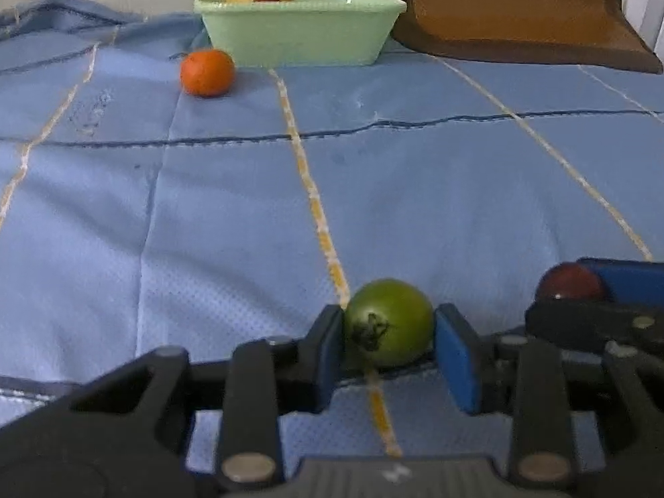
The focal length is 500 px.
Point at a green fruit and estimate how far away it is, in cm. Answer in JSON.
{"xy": [388, 322], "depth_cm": 13.8}
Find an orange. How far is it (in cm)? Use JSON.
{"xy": [208, 72], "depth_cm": 29.5}
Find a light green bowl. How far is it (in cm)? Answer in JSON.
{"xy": [304, 33], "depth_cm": 35.8}
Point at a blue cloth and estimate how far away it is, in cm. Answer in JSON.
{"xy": [183, 224], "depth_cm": 19.7}
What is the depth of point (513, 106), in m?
0.354
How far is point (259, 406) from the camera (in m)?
0.077
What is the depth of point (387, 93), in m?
0.343
